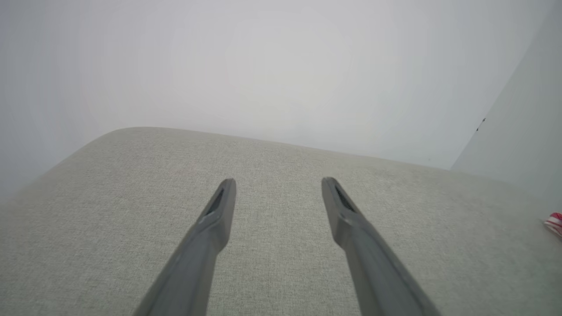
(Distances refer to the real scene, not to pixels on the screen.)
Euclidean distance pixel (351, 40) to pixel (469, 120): 19.5 in
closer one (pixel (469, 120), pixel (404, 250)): pixel (404, 250)
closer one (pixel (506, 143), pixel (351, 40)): pixel (351, 40)
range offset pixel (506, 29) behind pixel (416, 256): 11.7 in
